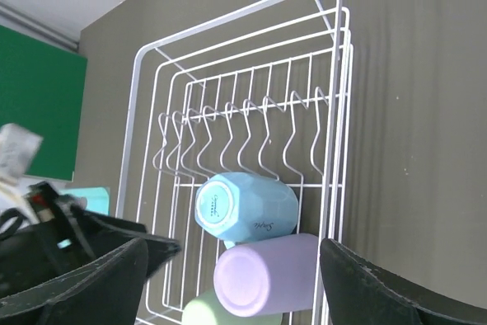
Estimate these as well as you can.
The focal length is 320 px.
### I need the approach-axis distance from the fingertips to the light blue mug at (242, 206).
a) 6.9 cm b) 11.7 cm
b

